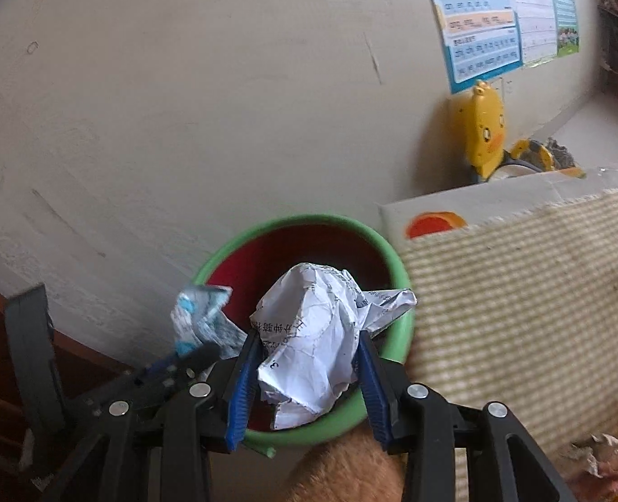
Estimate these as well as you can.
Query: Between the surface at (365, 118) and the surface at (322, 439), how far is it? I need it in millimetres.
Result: 509
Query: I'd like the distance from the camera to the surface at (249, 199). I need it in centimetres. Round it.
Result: 49
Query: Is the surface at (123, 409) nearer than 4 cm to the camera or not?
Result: no
